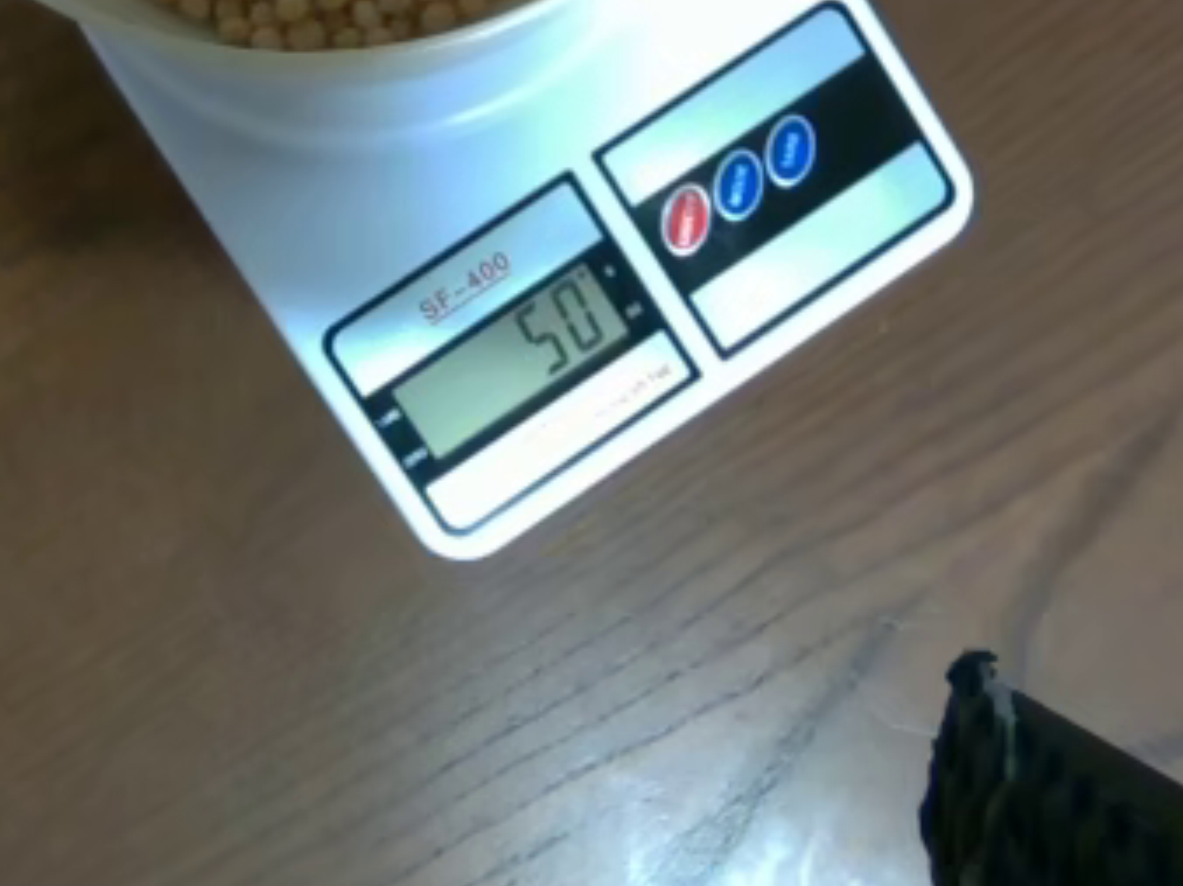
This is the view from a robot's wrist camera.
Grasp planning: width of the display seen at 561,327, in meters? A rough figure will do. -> 0.02
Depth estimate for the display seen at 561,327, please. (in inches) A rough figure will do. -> 10
